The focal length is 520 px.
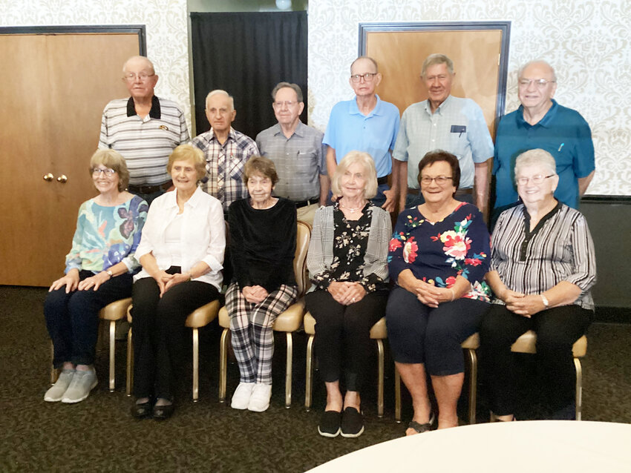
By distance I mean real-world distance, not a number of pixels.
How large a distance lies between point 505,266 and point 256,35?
7.93 ft

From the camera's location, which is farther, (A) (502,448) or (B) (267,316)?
(B) (267,316)

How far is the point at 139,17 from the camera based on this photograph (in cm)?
379

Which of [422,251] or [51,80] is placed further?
[51,80]

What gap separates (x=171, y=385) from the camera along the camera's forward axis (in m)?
2.42

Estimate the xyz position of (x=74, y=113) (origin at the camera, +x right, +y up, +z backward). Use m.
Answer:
(-1.83, 0.94, -3.98)

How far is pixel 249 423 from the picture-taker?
2.34 meters

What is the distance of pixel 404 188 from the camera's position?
3.03 m

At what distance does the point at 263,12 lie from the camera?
3.65 m

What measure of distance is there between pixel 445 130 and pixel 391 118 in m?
0.35

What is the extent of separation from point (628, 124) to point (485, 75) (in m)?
0.97

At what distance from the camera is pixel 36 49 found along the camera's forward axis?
12.9 ft

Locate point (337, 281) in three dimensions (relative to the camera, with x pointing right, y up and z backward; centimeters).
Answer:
(11, -22, -252)

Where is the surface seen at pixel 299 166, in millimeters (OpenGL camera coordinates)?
(-96, 422, -3146)

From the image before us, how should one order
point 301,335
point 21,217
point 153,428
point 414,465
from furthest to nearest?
point 21,217 → point 301,335 → point 153,428 → point 414,465

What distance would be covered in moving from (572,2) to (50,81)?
3688 mm

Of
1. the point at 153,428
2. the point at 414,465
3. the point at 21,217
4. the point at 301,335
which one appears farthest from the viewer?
the point at 21,217

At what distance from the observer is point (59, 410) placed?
244cm

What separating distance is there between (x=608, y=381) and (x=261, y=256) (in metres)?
1.91

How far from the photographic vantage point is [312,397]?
2.56 metres

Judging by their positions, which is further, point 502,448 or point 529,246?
point 529,246

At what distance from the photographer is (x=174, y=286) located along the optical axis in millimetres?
2547

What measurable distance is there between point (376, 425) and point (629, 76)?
8.85 ft
